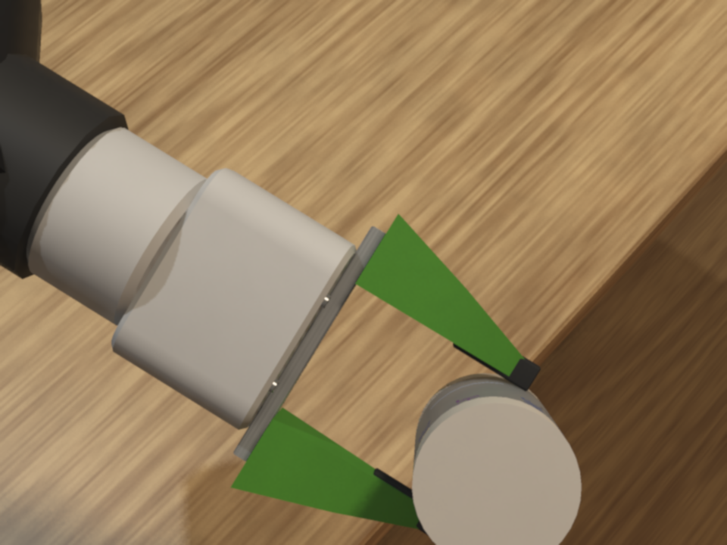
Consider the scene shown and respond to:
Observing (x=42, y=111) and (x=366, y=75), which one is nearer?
(x=42, y=111)

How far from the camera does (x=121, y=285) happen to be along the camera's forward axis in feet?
1.297

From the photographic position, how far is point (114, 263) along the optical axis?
1.290 feet

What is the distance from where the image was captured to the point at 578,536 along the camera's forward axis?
129.9 cm

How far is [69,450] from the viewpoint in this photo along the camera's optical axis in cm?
68.2

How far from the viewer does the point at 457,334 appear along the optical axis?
16.11 inches

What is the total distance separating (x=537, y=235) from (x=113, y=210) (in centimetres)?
40.7

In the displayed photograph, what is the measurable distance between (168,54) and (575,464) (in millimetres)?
554

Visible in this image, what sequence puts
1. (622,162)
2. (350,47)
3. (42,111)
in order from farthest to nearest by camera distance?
(350,47), (622,162), (42,111)

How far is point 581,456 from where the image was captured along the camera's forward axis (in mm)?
1345

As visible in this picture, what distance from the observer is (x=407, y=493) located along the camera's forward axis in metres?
0.416

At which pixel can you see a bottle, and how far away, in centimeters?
(492, 467), 36.0 centimeters

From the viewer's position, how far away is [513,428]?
35.9 centimetres

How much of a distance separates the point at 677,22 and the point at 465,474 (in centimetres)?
56.6

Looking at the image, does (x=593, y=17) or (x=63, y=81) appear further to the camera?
(x=593, y=17)

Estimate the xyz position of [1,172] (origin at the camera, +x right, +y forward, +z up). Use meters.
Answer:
(-0.119, 0.390, 0.033)

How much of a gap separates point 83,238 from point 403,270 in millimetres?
108

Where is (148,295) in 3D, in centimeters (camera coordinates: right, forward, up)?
(-7.3, 40.1, -0.8)
